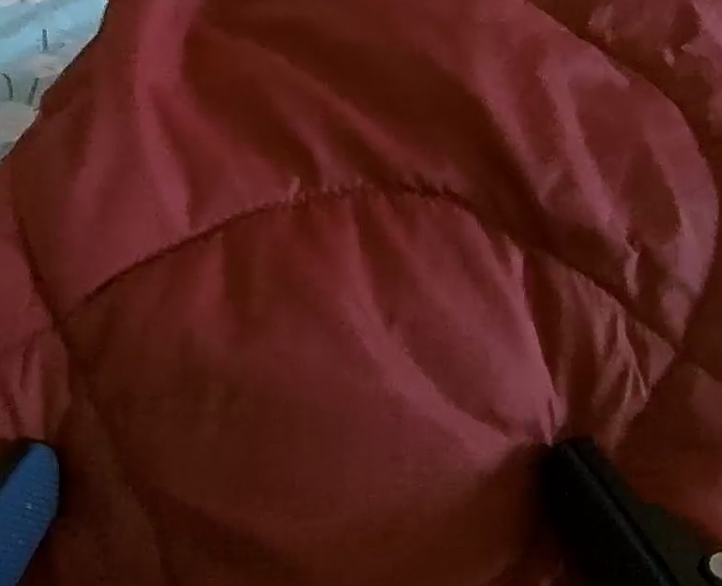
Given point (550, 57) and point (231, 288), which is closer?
point (231, 288)

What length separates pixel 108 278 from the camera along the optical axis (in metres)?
0.109

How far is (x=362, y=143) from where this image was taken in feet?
0.395

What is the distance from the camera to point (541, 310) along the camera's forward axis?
11.4 cm

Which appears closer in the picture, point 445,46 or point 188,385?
point 188,385

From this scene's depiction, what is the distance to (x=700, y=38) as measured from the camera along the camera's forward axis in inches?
6.27

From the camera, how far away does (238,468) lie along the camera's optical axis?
9.5 cm

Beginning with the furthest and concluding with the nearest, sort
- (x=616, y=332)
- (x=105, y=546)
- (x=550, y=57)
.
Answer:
(x=550, y=57) > (x=616, y=332) > (x=105, y=546)

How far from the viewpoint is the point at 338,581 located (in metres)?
0.089

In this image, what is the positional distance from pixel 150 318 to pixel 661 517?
99mm

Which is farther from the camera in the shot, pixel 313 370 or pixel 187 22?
pixel 187 22

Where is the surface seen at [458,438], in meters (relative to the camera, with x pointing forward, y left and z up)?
(0.102, -0.018, -0.026)

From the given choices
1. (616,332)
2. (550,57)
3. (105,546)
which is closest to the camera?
(105,546)

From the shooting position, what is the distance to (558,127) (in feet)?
0.394

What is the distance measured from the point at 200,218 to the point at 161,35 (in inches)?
2.32

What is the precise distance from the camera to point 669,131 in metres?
0.135

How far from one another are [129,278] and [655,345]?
0.110 meters

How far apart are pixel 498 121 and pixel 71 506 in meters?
0.116

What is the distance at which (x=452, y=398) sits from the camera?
0.344 ft

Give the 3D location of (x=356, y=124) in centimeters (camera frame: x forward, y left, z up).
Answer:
(12.2, 0.1, 3.6)

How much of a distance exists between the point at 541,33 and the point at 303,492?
0.427 feet

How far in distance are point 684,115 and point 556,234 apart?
0.072m

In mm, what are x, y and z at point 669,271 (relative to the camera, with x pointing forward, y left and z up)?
(114, -68, 4)
